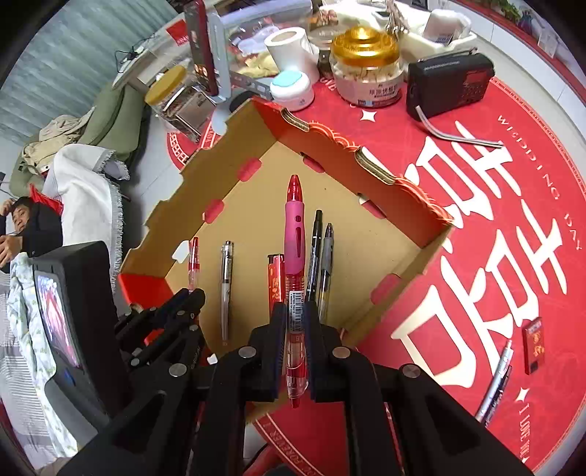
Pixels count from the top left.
Any silver pen in view? Yep
How far from the camera would you say the pink pen at pixel (294, 256) is, in inches? A rough figure will do. 5 inches
